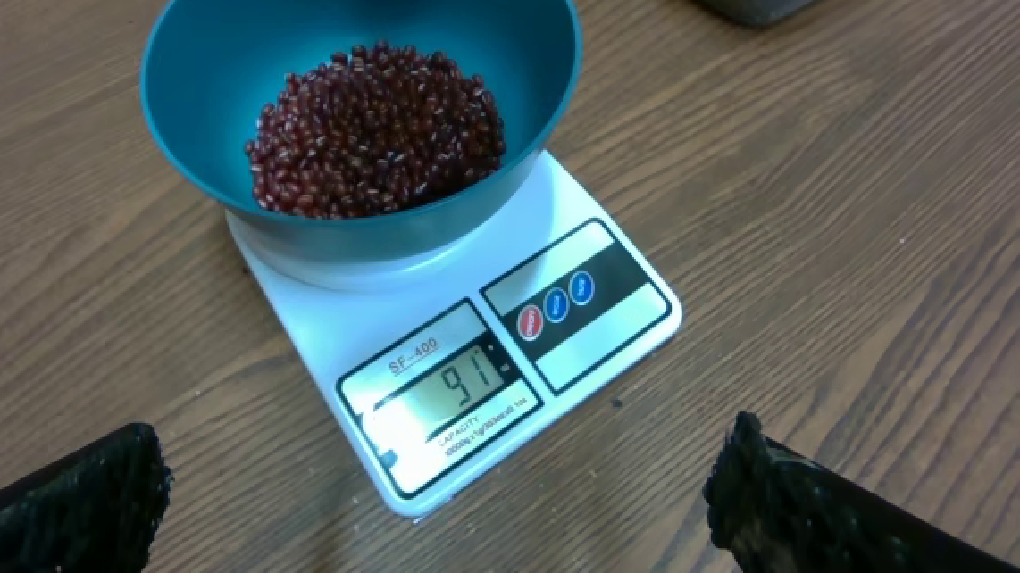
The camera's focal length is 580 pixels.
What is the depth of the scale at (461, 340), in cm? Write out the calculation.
Actual size ≈ 15.1 cm
Edge pixels: (311, 373), (597, 205)
Size in the image = √((597 - 311)² + (373 - 205)²) = 332 px
Depth = focal length × actual size / size in the image = 580 × 15.1 / 332 = 26.4 cm
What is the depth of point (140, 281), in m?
0.291
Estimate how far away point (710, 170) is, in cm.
31.0
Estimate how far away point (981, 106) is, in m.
0.324
